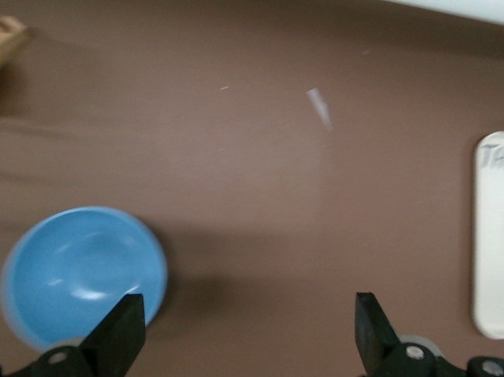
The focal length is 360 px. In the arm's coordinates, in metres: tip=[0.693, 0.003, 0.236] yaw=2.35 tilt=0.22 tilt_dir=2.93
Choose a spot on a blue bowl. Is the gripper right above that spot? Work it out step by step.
Blue bowl: pixel (84, 257)
Where the gripper would land: (225, 228)
Gap right in the image ≈ -0.142 m
Gap up in the image ≈ -0.021 m
Image right, in the arm's axes = (cos(yaw), sin(yaw)) = (cos(2.35), sin(2.35)) = (-0.703, 0.711)
Image up, in the arm's axes = (-sin(yaw), cos(yaw)) = (-0.711, -0.703)
Move = gap right × image right + gap up × image up = -0.142 × (-0.703, 0.711) + (-0.021) × (-0.711, -0.703) = (0.115, -0.086) m
Goal = tip + move = (0.693, 0.003) + (0.115, -0.086) = (0.808, -0.083) m
Distance to move = √(0.115² + (-0.086)²) = 0.144 m
Lined up (within 0.02 m)? 0.144 ≥ 0.02, so no
